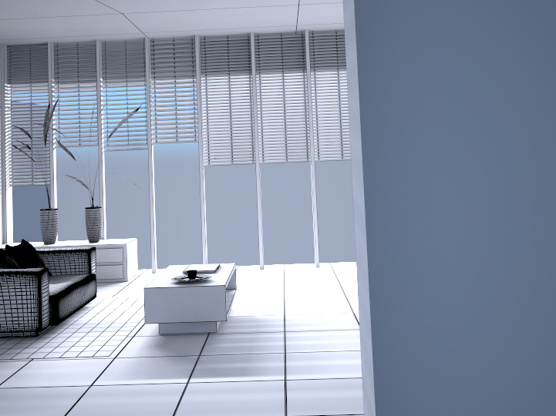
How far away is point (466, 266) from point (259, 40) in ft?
22.0

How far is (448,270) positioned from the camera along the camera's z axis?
256 centimetres

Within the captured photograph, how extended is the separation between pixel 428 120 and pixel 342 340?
9.83ft

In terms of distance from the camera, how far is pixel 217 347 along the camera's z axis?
515 centimetres

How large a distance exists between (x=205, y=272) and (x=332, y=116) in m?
3.47

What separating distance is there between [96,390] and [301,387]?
1.25m

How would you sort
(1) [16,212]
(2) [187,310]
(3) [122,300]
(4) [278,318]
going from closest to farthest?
(2) [187,310]
(4) [278,318]
(3) [122,300]
(1) [16,212]

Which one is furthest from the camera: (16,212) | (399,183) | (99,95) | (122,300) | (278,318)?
(16,212)

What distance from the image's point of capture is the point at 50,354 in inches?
201

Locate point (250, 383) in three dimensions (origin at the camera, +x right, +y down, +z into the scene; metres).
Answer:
(-0.17, 1.06, 4.31)

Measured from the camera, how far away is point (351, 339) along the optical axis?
526cm

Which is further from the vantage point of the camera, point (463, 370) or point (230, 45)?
point (230, 45)

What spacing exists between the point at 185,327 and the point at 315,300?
63.0 inches

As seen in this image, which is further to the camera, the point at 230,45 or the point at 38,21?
the point at 230,45

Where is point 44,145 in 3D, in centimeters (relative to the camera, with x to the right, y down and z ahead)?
(-308, -81, 885)

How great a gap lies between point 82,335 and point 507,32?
4.32m

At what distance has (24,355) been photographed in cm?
510

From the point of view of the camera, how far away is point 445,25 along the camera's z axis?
2.50 metres

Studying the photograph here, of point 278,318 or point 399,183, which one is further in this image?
point 278,318

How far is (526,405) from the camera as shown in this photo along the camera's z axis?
259 cm

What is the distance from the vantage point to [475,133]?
99.5 inches

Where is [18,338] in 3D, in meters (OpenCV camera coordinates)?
(-2.10, 1.05, 5.62)

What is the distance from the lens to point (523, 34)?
2502 mm
